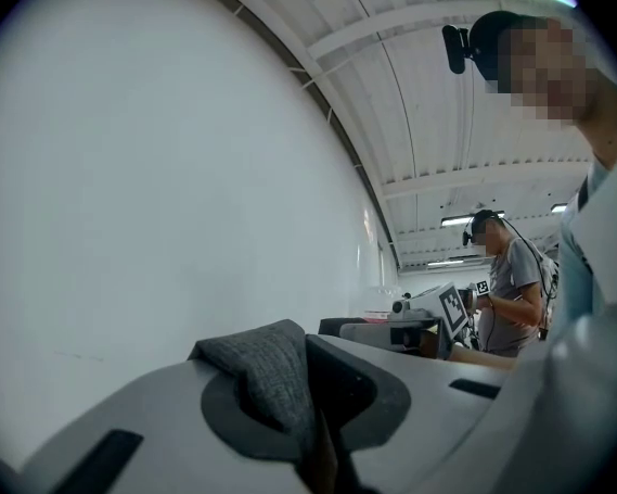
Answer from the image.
depth to the point at column 411, row 187 (centimeters) = 214.3
measured depth of the point at column 301, row 211 (centimeters) = 75.6
foreground pick, the point at column 164, row 343 vs the point at column 207, row 267 = point at column 164, row 343
the point at column 207, row 307 distance to camera (centimeters) = 33.4
depth of the point at column 275, row 267 (centimeters) = 55.6
the point at column 411, row 227 depth (centimeters) = 345.7
